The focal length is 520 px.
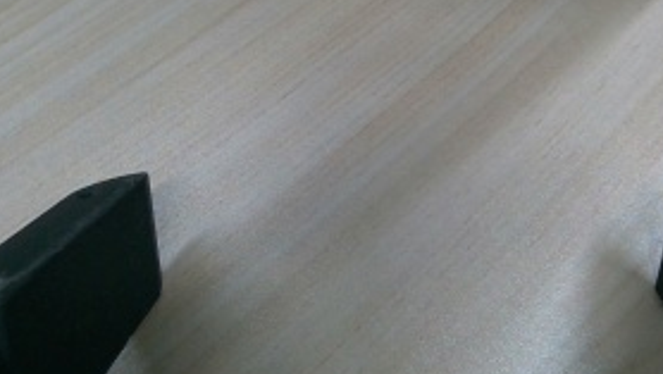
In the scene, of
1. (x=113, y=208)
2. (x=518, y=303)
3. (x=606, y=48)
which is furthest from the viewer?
(x=606, y=48)

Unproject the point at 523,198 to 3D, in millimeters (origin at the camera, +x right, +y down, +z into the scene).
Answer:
(39, 2, 104)

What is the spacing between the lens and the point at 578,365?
0.091 metres

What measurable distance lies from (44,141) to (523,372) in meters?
0.108

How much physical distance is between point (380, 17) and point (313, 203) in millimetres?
51

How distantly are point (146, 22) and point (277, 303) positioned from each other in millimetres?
77

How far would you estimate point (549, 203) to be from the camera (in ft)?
0.339

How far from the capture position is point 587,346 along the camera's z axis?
9.3 cm

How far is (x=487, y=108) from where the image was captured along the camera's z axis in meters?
0.113

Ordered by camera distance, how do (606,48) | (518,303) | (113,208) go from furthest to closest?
(606,48), (518,303), (113,208)

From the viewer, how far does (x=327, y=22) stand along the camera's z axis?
12.5 cm

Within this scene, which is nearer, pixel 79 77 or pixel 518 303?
pixel 518 303

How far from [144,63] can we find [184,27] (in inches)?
0.52

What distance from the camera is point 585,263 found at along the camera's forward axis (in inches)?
3.87

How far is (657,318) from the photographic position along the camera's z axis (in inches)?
3.68

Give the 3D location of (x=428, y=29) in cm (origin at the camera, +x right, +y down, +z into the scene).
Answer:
(2.3, -3.8, 12.2)

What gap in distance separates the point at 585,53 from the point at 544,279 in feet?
0.185

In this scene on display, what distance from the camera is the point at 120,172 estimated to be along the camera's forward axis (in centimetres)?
11.2

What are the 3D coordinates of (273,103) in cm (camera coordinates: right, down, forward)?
(-1.3, -1.9, 11.6)

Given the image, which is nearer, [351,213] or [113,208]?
[113,208]

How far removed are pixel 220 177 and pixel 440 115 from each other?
49 millimetres

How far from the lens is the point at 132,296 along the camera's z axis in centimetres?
7.8

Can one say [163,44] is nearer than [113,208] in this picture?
No
